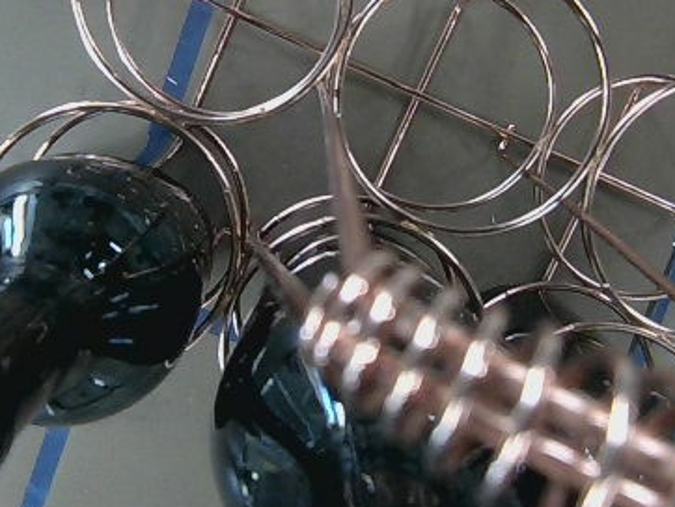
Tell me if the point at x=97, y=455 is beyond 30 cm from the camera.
Yes.
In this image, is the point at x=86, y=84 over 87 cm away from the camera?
No.
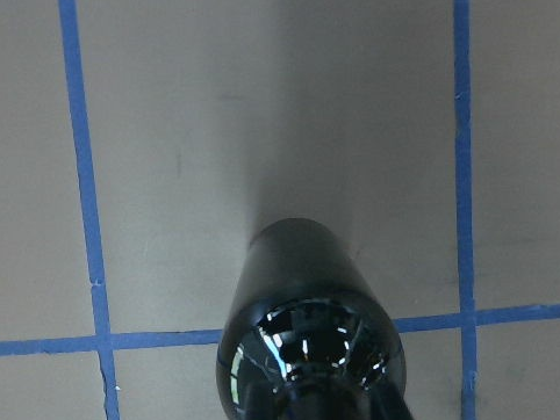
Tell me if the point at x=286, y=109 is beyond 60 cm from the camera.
No.
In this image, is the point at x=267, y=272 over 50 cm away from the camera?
No.
